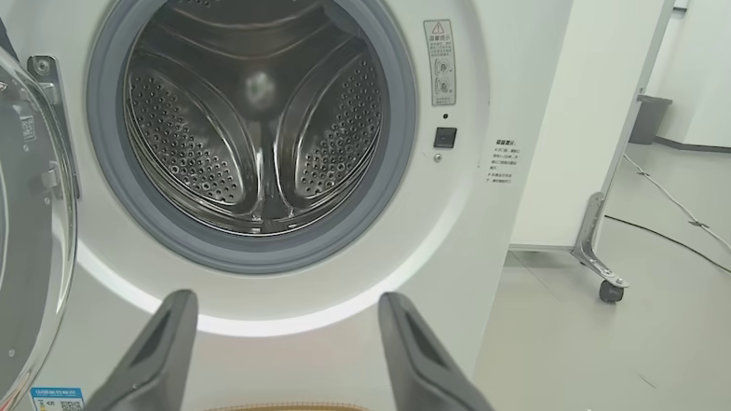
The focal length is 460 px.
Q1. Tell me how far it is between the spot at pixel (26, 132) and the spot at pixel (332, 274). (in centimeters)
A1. 34.6 centimetres

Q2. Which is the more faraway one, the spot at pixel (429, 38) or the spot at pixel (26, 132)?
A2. the spot at pixel (429, 38)

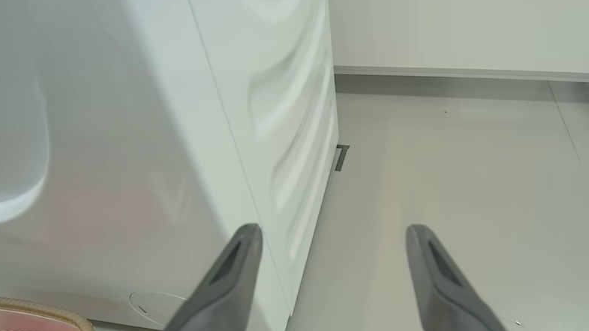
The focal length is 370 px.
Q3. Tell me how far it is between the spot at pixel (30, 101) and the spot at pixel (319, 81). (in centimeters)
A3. 40.6 centimetres

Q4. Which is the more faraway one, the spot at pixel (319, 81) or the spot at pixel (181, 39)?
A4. the spot at pixel (319, 81)

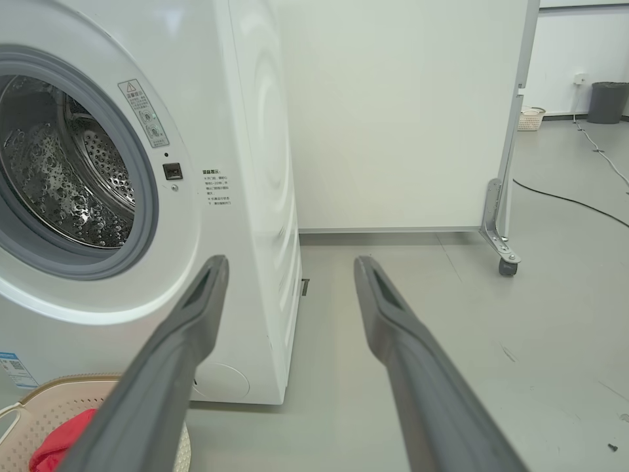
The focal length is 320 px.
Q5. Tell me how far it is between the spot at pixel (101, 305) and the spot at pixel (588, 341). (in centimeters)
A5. 101.4 centimetres

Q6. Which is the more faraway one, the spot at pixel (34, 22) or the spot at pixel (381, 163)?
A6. the spot at pixel (381, 163)

